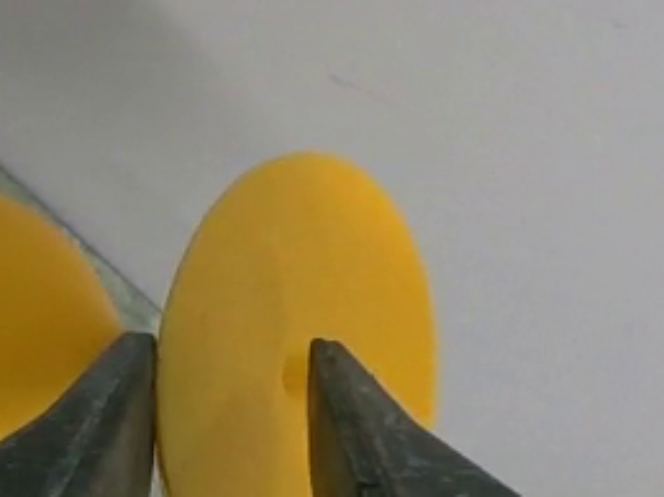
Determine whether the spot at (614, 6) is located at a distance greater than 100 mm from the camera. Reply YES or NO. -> YES.
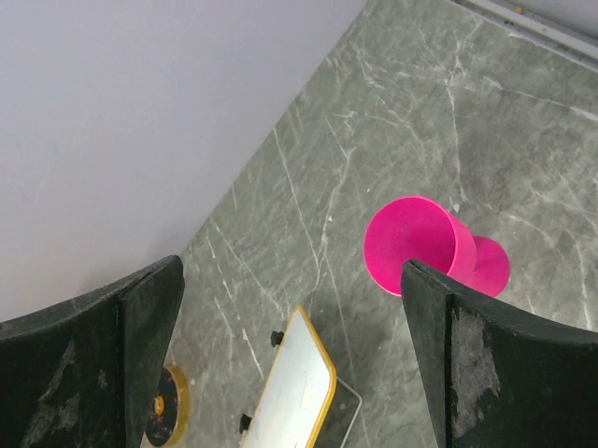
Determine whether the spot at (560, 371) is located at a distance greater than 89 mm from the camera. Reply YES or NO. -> NO.
